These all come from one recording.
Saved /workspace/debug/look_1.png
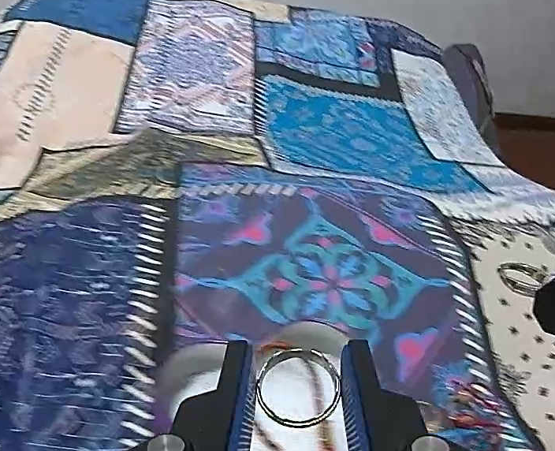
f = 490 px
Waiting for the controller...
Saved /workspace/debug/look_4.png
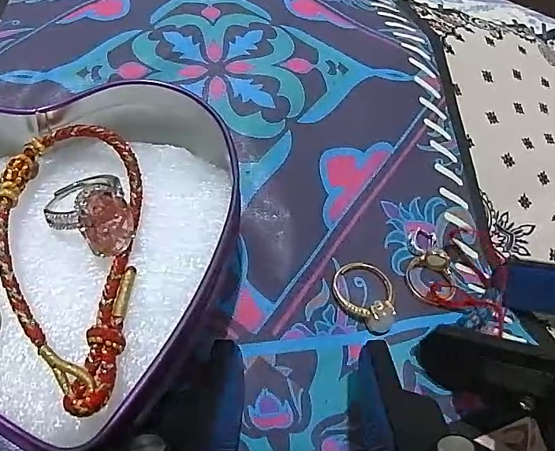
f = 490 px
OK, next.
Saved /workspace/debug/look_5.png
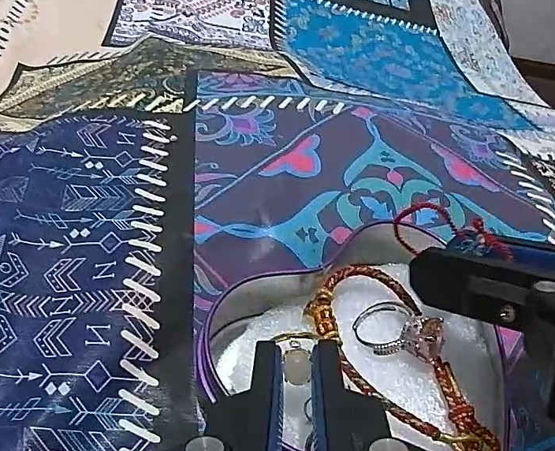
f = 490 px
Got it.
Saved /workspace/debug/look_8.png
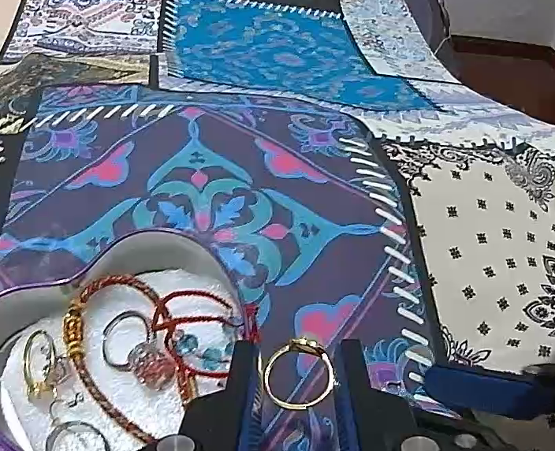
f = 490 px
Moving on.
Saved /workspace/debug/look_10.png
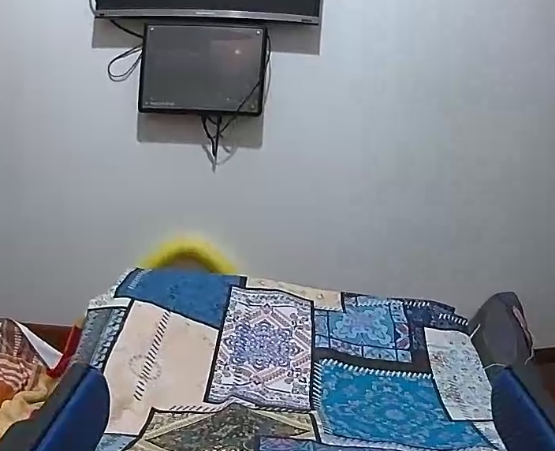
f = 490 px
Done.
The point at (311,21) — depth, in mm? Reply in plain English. About 1471 millimeters from the camera.
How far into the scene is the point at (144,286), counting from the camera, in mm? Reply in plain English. 909 millimeters or so.
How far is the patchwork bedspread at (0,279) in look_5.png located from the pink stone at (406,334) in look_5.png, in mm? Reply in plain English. I'd say 148 millimeters.
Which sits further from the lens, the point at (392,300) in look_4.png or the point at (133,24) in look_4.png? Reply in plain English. The farther one is the point at (133,24) in look_4.png.
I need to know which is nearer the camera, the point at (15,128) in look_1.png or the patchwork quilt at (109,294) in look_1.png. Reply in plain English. That's the patchwork quilt at (109,294) in look_1.png.
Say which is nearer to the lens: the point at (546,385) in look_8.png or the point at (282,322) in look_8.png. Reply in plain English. It's the point at (546,385) in look_8.png.
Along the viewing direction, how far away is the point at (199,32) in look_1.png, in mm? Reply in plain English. 680 millimeters or so.
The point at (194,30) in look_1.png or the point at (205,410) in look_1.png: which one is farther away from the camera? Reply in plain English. The point at (194,30) in look_1.png is the more distant one.
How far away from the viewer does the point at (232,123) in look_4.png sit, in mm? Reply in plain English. It's 165 millimeters away.
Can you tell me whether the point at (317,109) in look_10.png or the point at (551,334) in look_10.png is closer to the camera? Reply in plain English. The point at (317,109) in look_10.png is nearer.
